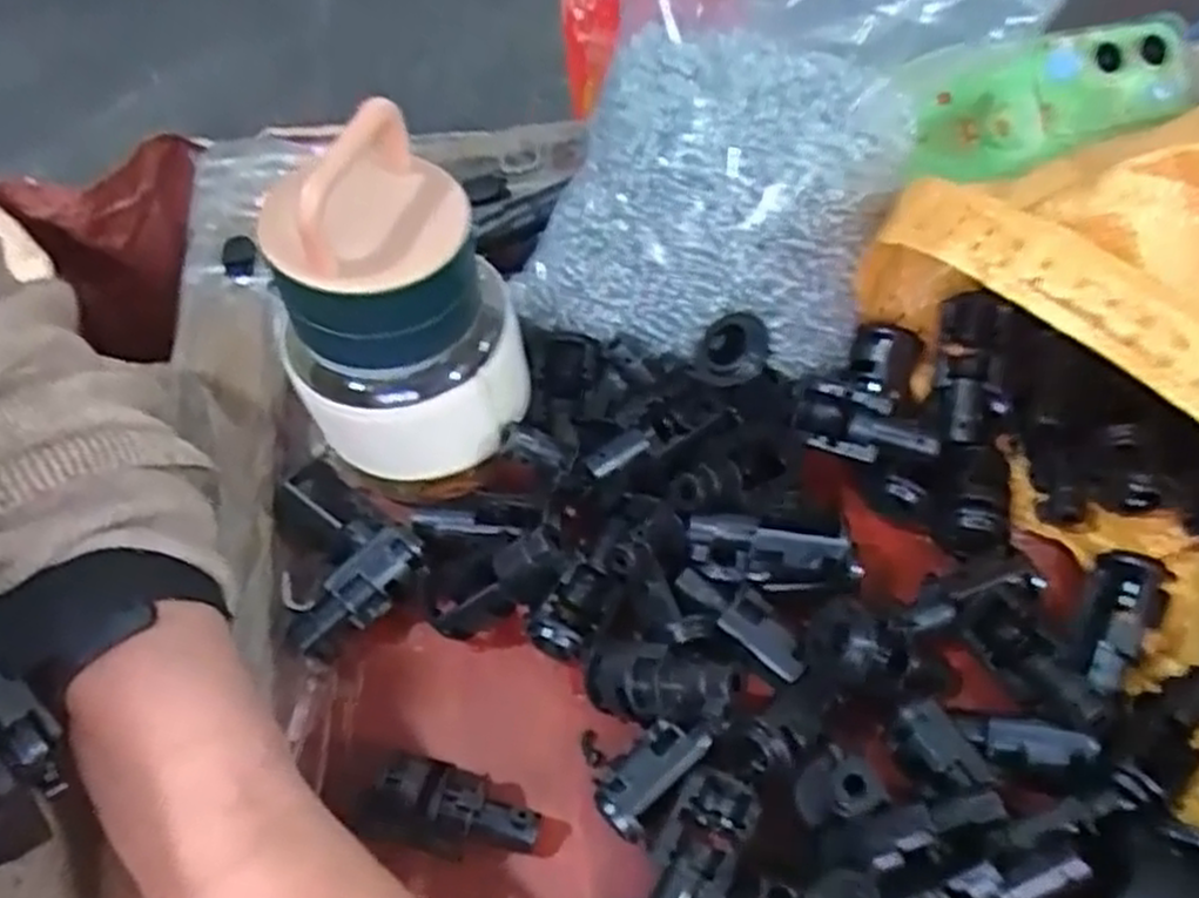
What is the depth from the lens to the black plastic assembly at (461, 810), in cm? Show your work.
Edge pixels: (363, 790), (541, 833)
Physical span parallel to the image plane ≈ 5.8 cm
Apparent span = √((541 − 363)² + (833 − 790)²) = 183 px
Focal length ≈ 890 px
Distance from the camera = focal length × physical span / apparent span = 890 × 5.8 / 183 = 28.2 cm
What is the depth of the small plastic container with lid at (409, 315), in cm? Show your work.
Edge pixels: (320, 153), (460, 477)
Physical span parallel to the image plane ≈ 11.5 cm
Apparent span = √((460 − 320)² + (477 − 153)²) = 353 px
Distance from the camera = focal length × physical span / apparent span = 890 × 11.5 / 353 = 29.0 cm
